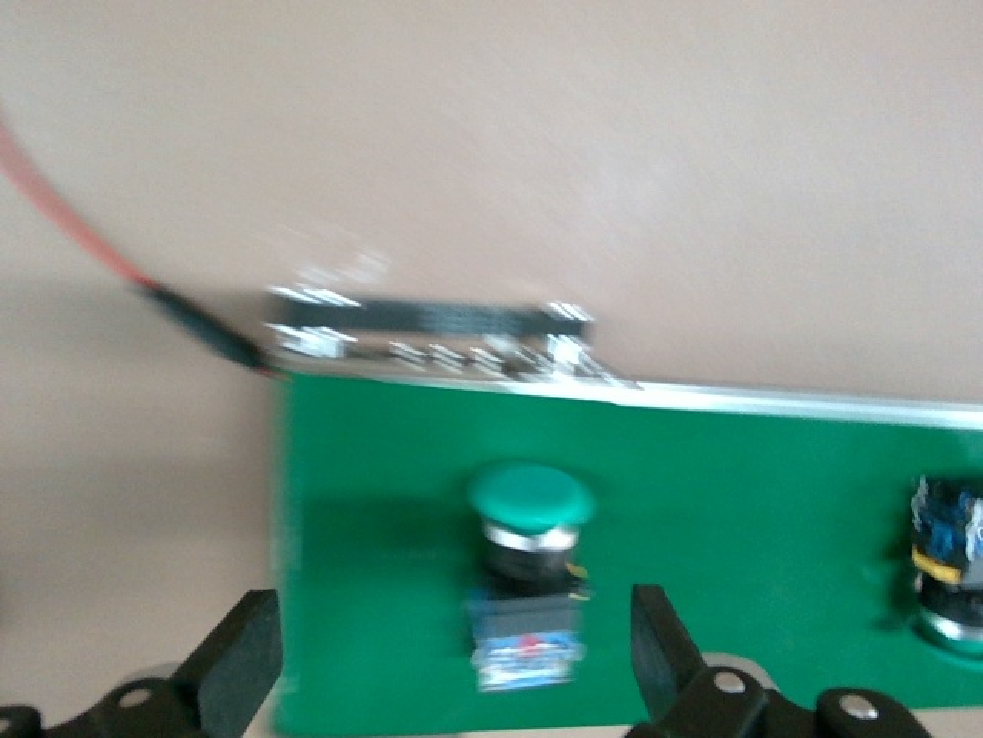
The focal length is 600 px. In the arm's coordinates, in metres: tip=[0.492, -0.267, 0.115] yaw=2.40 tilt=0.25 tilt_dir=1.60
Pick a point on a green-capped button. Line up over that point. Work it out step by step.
Green-capped button: at (530, 498)
Where the gripper would land: (440, 500)
Error right in the image ~ 0.033 m
Error up in the image ~ 0.003 m
Image right, in the arm's axes = (cos(yaw), sin(yaw)) = (cos(2.40), sin(2.40)) = (-0.737, 0.675)
Image up, in the arm's axes = (-sin(yaw), cos(yaw)) = (-0.675, -0.737)
Move = error right * image right + error up * image up = 0.033 * (-0.737, 0.675) + 0.003 * (-0.675, -0.737) = (-0.026, 0.020) m
New position = tip + move = (0.492, -0.267) + (-0.026, 0.020) = (0.466, -0.247) m
Length of the move = sqrt((-0.026)**2 + 0.020**2) = 0.033 m
Already lined up (within 0.02 m)? 0.033 >= 0.02, so no
